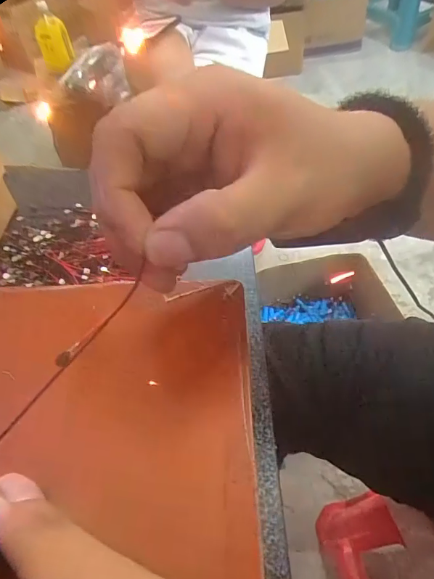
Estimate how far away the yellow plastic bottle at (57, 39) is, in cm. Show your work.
Edge pixels: (43, 14), (64, 72)
Actual size ≈ 20.3 cm
Size in the image = sqrt((64 - 43)^2 + (72 - 14)^2) = 62 px
Focal length ≈ 420 px
Distance from the camera = focal length * actual size / size in the image = 420 * 20.3 / 62 = 137.5 cm
